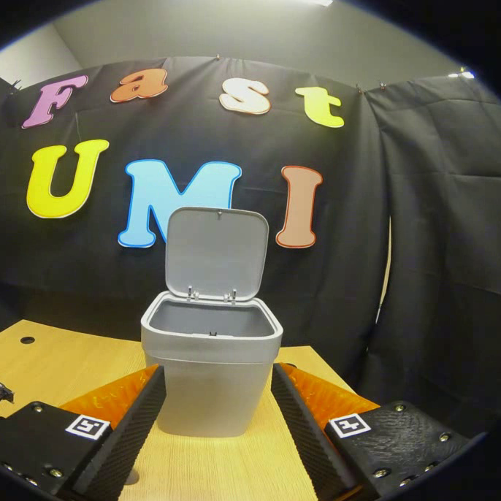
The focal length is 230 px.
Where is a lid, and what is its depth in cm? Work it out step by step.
Pixel: (218, 237)
Endpoints: (166, 249), (264, 257)
Apparent span = √((264 − 166)² + (257 − 249)²) = 98 px
Actual span ≈ 18.3 cm
Distance = focal length × actual span ÷ apparent span = 230 × 18.3 ÷ 98 = 42.9 cm
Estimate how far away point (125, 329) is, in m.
0.692
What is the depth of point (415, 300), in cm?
55.5
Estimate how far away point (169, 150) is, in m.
0.600
